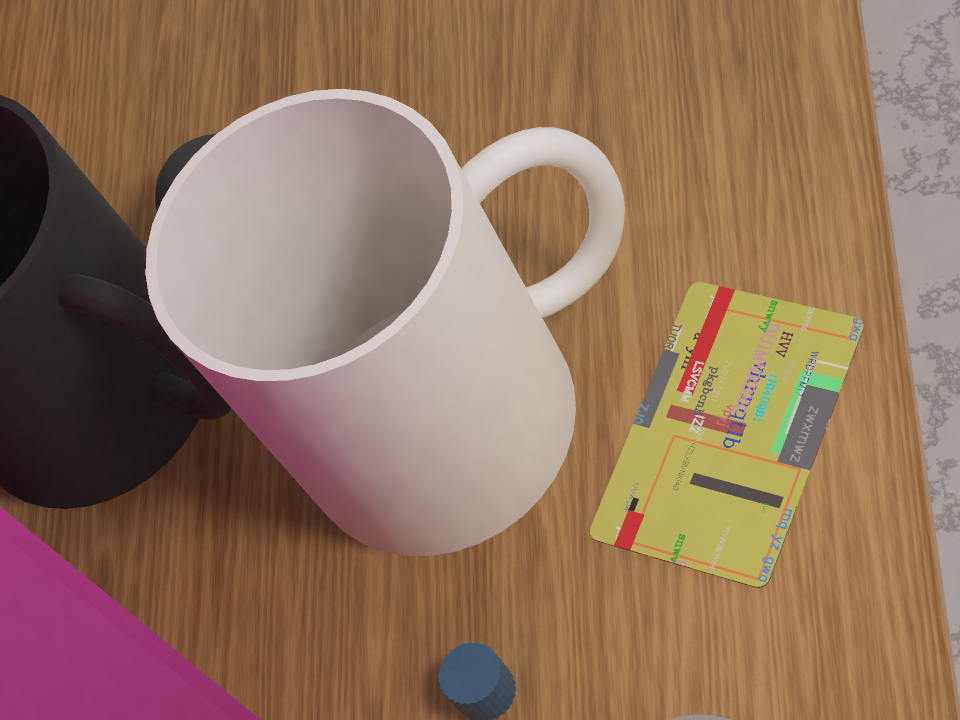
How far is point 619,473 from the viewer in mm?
580

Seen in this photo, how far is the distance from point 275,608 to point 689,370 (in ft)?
0.457

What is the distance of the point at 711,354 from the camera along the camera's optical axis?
0.589 meters

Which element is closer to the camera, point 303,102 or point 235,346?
point 303,102

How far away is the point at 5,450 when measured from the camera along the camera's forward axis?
59.4 cm

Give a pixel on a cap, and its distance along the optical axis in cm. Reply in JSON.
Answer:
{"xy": [477, 681], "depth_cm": 54.7}

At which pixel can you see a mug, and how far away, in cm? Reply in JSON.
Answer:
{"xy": [336, 268], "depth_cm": 59.5}

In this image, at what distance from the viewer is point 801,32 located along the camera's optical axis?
2.079 ft

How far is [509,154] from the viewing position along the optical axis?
52.3 cm

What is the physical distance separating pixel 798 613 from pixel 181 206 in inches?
7.76

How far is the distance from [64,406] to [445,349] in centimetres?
13.4

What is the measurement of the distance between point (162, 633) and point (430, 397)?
13.7 centimetres

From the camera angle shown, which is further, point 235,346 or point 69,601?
point 235,346

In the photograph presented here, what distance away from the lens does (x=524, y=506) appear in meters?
0.581

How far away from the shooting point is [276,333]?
1.934 ft

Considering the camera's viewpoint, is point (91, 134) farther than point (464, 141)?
Yes

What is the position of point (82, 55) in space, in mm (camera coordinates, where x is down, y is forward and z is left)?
(-108, 719, 141)

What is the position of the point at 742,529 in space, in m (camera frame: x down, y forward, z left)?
(0.047, 0.561, -0.073)

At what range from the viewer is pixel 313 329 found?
605mm
